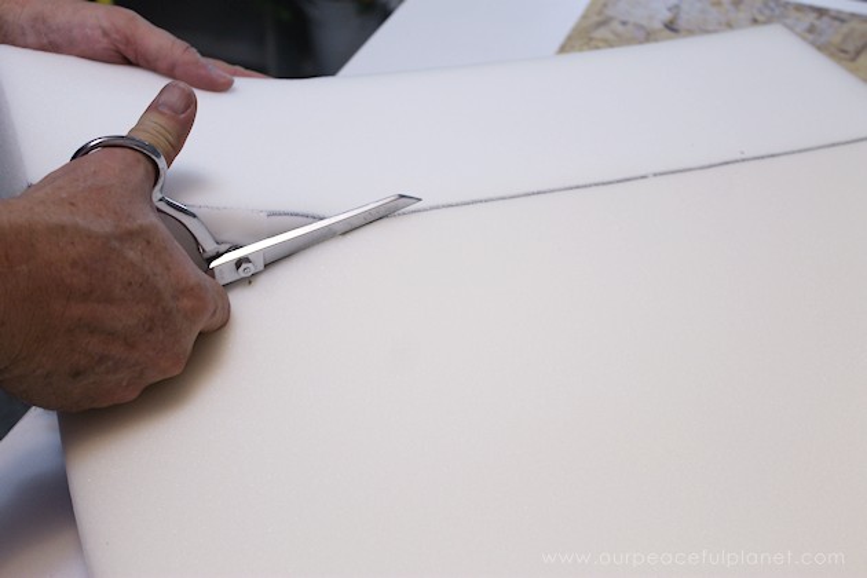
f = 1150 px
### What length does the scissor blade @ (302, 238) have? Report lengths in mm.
I'd say 118 mm.

